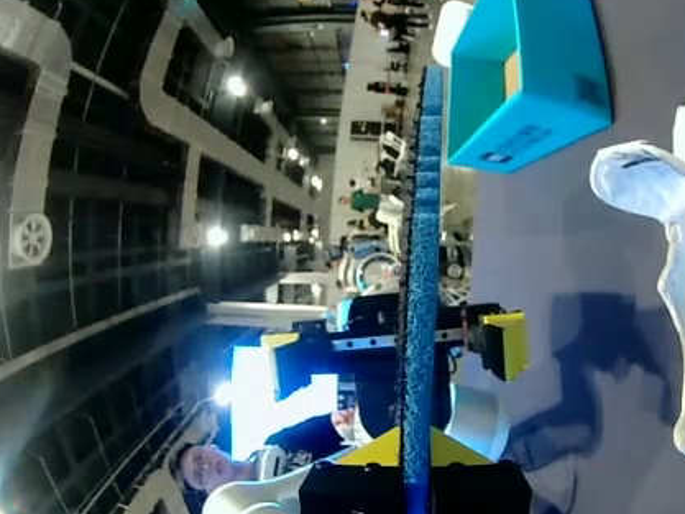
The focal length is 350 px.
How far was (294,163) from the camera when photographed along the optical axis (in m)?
7.743

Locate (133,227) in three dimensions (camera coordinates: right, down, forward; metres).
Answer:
(-3.329, -0.562, 4.752)

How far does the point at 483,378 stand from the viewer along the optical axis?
75.0 cm

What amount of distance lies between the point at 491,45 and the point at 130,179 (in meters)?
5.393

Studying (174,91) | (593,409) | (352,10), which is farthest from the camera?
(352,10)

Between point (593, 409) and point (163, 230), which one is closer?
point (593, 409)

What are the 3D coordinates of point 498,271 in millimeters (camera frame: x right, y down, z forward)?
(346, 28, 716)

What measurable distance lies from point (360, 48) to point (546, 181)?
292.49 inches

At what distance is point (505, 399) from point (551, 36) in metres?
0.670

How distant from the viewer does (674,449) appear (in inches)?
6.85

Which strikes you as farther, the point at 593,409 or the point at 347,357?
the point at 593,409

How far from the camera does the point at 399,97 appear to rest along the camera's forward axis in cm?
670.5

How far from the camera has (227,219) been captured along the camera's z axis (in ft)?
23.443

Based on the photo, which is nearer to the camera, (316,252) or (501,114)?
(501,114)

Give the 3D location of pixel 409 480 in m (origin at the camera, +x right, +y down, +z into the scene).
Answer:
(0.015, 0.056, 0.073)

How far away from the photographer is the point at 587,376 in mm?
354

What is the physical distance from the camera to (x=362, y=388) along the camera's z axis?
235mm

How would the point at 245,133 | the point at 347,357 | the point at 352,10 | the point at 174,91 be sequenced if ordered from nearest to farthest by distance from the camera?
the point at 347,357
the point at 174,91
the point at 352,10
the point at 245,133

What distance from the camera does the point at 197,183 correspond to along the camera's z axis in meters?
6.174

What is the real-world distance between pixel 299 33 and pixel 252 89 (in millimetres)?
1673

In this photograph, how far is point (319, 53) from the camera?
711.1 cm

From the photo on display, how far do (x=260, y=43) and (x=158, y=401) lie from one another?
25.381 ft

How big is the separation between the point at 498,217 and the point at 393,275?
2.590 m
